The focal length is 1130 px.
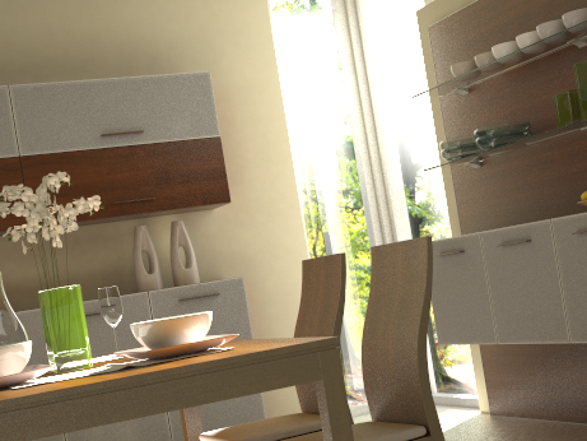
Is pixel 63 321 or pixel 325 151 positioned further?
pixel 325 151

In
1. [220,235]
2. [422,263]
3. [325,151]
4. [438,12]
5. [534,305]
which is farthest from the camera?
[325,151]

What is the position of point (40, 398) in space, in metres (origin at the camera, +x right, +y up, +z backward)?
(-0.58, -0.41, -2.62)

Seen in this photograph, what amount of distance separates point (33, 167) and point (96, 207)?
3.00 metres

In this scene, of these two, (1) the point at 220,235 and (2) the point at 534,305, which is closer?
(2) the point at 534,305

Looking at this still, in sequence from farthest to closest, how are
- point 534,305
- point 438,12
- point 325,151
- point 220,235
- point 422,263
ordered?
point 325,151 → point 220,235 → point 438,12 → point 534,305 → point 422,263

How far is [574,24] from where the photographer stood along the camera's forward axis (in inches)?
194

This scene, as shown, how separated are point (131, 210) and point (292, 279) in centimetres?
121

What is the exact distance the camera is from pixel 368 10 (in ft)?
24.5

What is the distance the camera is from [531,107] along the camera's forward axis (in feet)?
18.5

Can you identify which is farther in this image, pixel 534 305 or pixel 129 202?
pixel 129 202

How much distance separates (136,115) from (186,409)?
2801mm

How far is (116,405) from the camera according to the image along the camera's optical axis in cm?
269

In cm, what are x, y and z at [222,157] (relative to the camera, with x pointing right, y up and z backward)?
(-42, 37, -673)

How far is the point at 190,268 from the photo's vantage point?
6.69m

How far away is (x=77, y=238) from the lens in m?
6.71

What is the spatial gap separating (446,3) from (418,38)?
1.94 ft

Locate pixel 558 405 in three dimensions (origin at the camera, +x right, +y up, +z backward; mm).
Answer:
(1370, -959, -5738)

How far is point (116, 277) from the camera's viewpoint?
6764 mm

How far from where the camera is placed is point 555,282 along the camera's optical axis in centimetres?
505

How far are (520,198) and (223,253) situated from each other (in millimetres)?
2029

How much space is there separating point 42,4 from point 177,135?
1.11 m

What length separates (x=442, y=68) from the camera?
21.0ft
